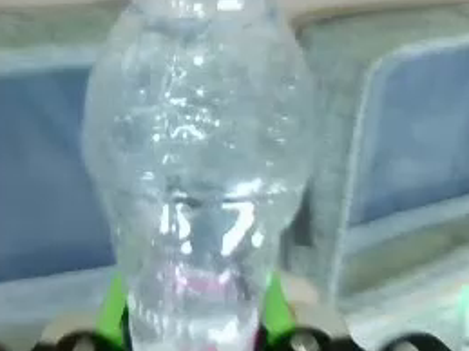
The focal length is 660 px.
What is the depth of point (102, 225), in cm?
45.5
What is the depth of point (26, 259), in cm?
44.3
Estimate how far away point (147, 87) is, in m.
0.108
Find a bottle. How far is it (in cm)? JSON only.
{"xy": [196, 131], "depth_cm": 10.6}
